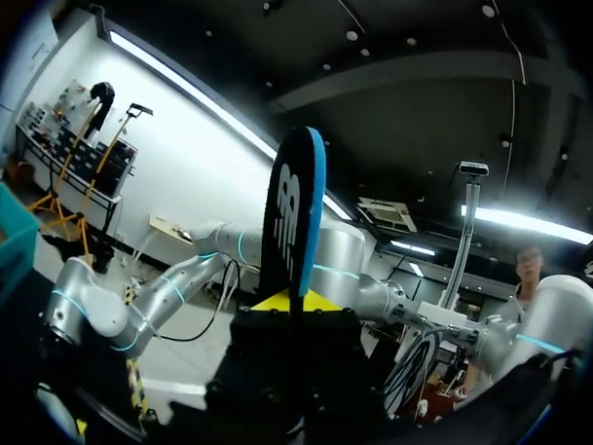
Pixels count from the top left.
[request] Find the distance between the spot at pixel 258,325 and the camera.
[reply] 7.4 cm
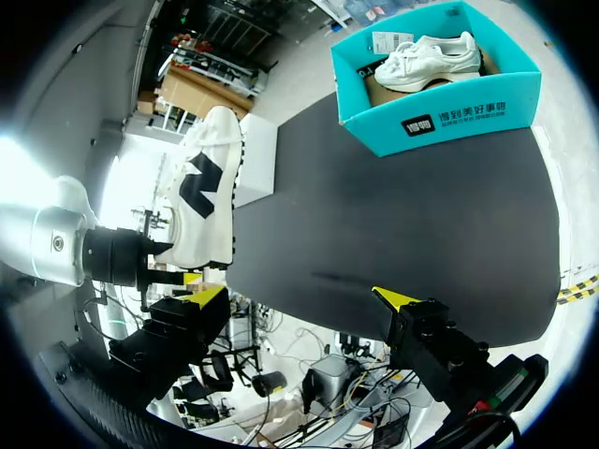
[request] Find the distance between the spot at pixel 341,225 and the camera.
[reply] 47.5 cm
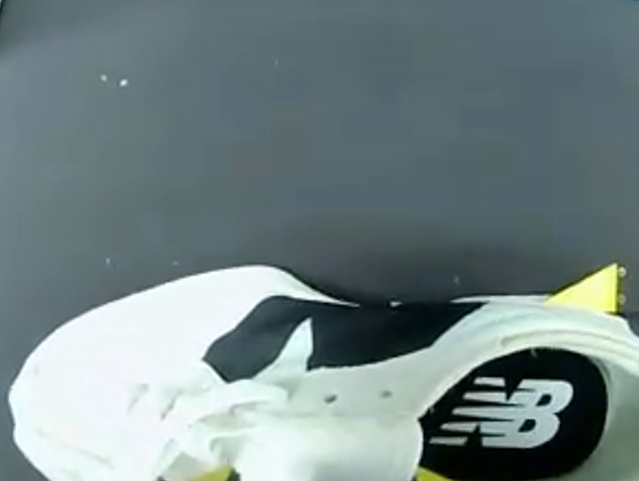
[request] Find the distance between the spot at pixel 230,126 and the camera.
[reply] 22.6 cm
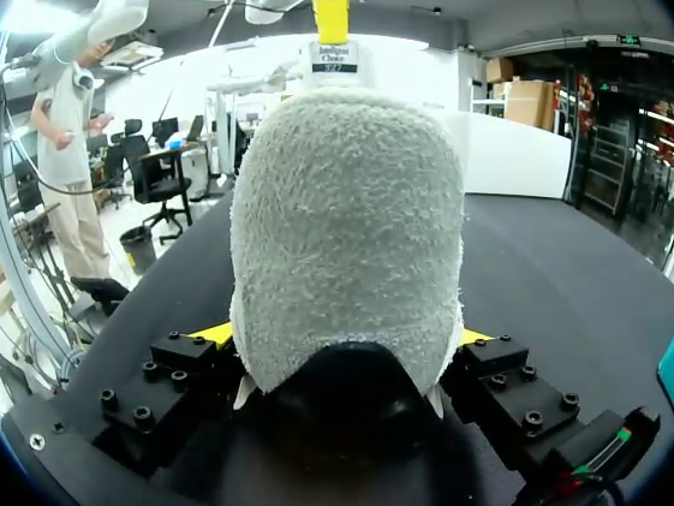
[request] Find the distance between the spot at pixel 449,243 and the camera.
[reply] 6.0 cm
